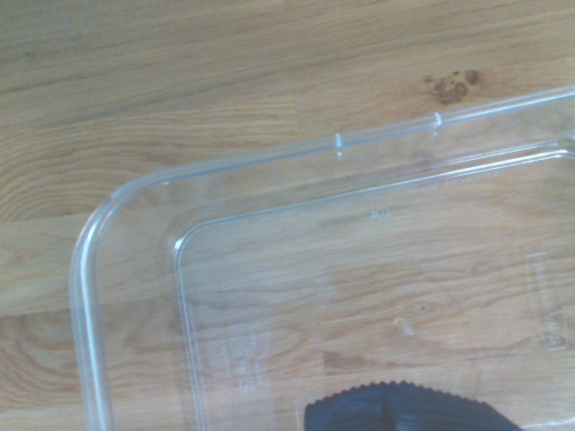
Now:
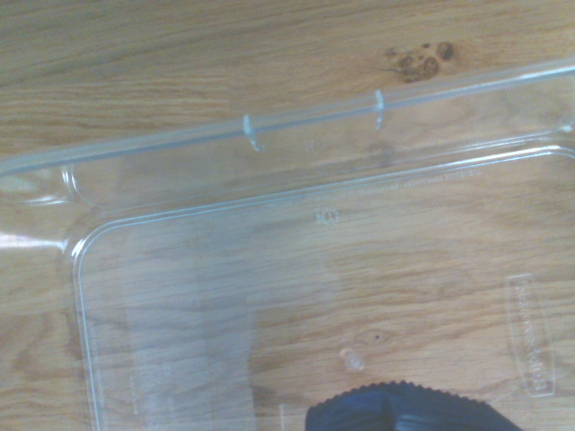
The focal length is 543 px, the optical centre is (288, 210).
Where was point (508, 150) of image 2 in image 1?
[524, 155]
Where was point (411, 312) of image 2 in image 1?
[451, 288]
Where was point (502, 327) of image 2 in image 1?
[525, 297]
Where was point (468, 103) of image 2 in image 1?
[490, 118]
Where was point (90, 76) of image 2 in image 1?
[182, 104]
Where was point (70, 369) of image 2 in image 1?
[174, 342]
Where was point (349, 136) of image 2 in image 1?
[395, 147]
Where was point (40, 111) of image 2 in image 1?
[142, 134]
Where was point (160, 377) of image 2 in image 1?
[248, 346]
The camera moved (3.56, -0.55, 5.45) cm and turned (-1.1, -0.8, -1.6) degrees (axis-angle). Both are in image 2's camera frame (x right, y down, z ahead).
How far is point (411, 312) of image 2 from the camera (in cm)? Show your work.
In image 1: (451, 288)
Lens distortion: small
With the camera's turn undone = (451, 288) rotated by (1.1, 0.8, 1.6) degrees = (457, 282)
Disparity in x = 457 - 411 = 46 px
Pixels from centre = 457 - 288 = 169 px
Depth = (focal length * move right - pixels from centre * move ahead) / disparity = (543 * 3.56 - 169 * 5.45) / 46 = (1933.08 - 921.05) / 46 = 1012.03 / 46 = 22.0 cm
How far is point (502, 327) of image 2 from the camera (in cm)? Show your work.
In image 1: (525, 297)
Lens distortion: small
With the camera's turn undone = (525, 297) rotated by (1.1, 0.8, 1.6) degrees = (531, 294)
Disparity in y = 294 - 327 = -33 px
Pixels from centre = 294 - 210 = 84 px
Depth = (focal length * move down - pixels from centre * move ahead) / disparity = (543 * (-0.55) - 84 * 5.45) / (-33) = (-298.65 - 457.8) / (-33) = -756.45 / (-33) = 22.9 cm
